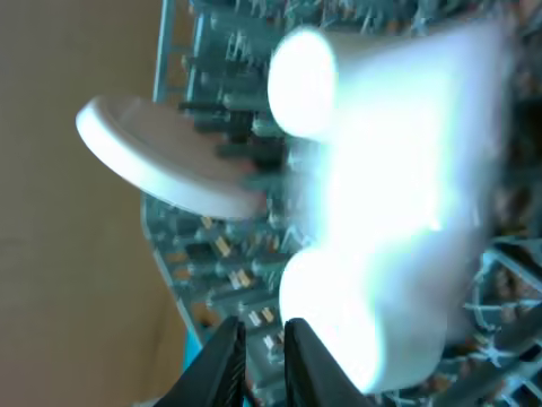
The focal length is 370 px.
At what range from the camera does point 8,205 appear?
519 mm

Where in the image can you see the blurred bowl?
(392, 226)

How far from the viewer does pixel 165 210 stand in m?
0.549

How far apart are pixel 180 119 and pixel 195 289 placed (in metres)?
0.219

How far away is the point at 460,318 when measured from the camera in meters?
0.253

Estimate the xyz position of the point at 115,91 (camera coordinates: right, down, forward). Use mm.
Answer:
(-215, -155, 499)

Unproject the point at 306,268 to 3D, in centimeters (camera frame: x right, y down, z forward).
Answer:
(2.4, 4.4, 25.2)

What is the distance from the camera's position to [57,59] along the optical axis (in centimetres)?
43.9

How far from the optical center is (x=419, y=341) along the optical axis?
0.221m

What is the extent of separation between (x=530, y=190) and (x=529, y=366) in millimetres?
103

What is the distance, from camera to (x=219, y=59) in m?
0.436

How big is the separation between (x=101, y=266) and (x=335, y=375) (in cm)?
71.7

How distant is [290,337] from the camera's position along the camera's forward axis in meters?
0.083

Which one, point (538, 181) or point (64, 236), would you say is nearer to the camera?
point (538, 181)

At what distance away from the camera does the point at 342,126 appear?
0.195 meters

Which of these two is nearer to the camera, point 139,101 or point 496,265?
point 496,265

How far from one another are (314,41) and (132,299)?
2.467 ft

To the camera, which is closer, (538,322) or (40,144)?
(538,322)
